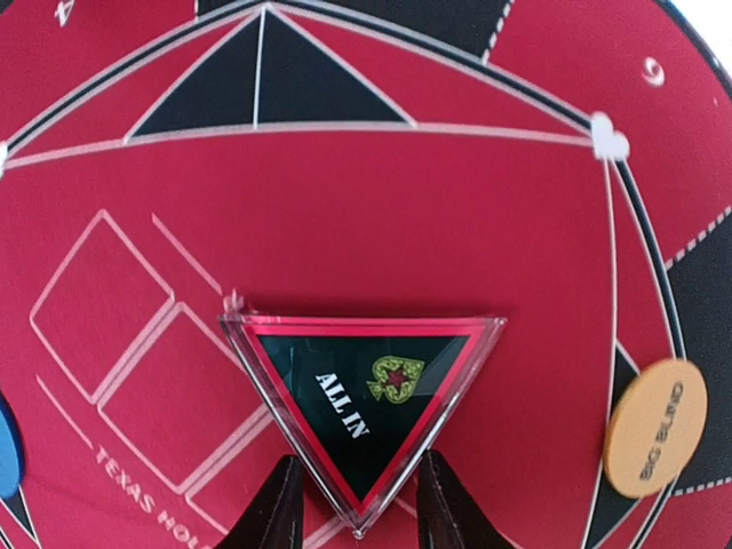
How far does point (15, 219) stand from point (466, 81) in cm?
14.9

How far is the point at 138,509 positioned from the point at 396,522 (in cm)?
8.0

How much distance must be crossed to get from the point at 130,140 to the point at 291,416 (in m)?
0.09

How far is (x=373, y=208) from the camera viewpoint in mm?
99

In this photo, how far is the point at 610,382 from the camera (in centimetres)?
10.0

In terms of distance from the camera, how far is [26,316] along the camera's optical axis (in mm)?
95

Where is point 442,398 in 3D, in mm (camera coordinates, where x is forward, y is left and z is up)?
(93, -21, -32)

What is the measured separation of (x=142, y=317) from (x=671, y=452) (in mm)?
177

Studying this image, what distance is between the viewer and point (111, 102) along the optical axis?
0.320 feet

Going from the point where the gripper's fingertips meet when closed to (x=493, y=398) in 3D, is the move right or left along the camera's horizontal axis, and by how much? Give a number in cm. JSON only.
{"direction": "right", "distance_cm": 3.6}

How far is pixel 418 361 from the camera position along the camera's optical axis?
93 millimetres

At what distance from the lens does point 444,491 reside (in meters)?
0.07

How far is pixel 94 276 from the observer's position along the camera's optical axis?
0.317ft

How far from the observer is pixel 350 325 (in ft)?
0.31

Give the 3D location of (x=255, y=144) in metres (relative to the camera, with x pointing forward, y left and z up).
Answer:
(0.099, 0.027, 0.033)

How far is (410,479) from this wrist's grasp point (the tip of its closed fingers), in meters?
0.01

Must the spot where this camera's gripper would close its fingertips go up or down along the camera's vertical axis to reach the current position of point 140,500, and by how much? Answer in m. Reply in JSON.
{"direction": "down", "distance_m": 0.019}

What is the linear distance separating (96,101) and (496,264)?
0.13 metres

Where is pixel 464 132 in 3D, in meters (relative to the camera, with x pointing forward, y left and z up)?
(0.100, -0.029, 0.038)

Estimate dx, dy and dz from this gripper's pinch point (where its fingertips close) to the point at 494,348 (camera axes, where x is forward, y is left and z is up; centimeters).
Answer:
(0.6, -3.5, 3.1)

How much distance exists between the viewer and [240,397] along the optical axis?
0.318ft

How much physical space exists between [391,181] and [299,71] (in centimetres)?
4.1
